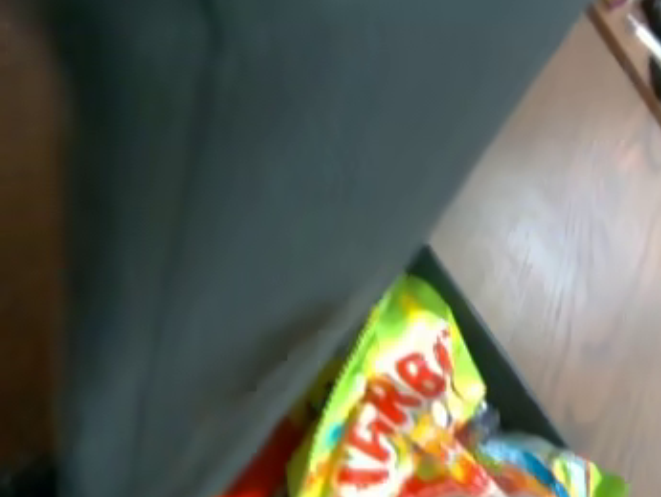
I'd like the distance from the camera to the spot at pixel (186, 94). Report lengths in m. 0.255 metres
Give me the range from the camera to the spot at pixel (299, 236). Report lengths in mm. 241 millimetres
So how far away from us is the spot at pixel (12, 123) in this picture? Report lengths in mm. 267 millimetres
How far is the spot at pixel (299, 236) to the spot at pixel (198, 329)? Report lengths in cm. 5.6 centimetres
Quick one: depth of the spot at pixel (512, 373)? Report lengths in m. 0.302 metres
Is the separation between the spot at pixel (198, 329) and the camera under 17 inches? Yes
